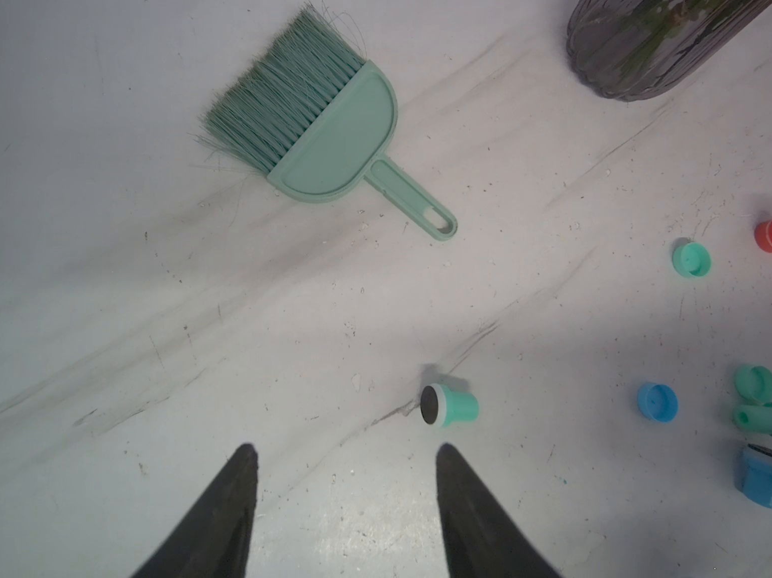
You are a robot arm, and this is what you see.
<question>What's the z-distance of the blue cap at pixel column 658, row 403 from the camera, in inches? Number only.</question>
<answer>10.1</answer>
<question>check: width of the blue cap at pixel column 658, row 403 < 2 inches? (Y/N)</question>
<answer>Y</answer>
